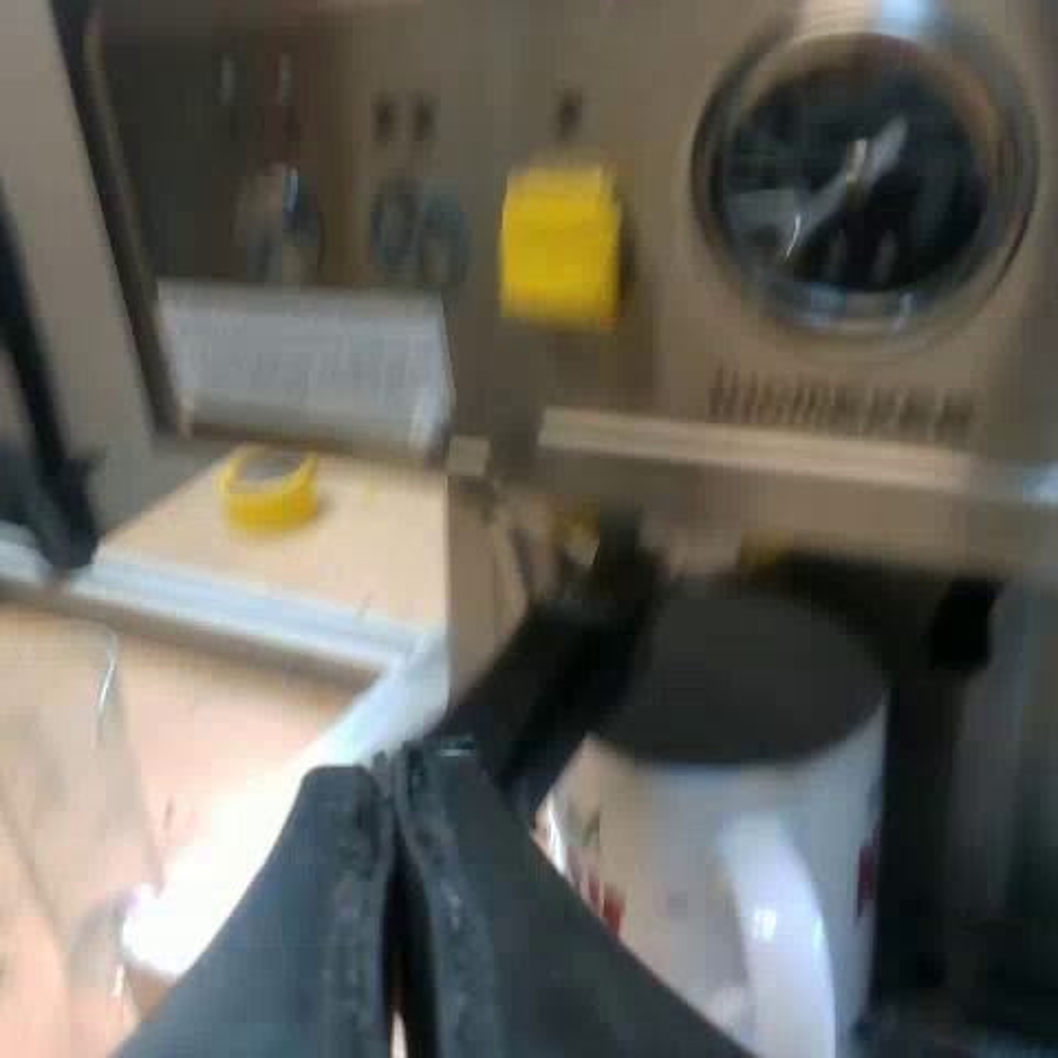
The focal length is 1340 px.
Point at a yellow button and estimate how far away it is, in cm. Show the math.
Position in the image: (560, 225)
Opposite edges: (560, 164), (560, 325)
Apparent size = 325 - 164 = 161 px
Real size ≈ 2.7 cm
Distance from the camera = focal length * real size / apparent size = 1340 * 2.7 / 161 = 22.5 cm
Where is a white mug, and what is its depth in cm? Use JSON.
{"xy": [732, 871], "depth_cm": 29.1}
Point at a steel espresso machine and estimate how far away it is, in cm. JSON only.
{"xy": [688, 274], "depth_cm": 21.6}
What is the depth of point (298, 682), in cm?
61.8
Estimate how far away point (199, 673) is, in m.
0.639
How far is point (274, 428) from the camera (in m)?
0.281
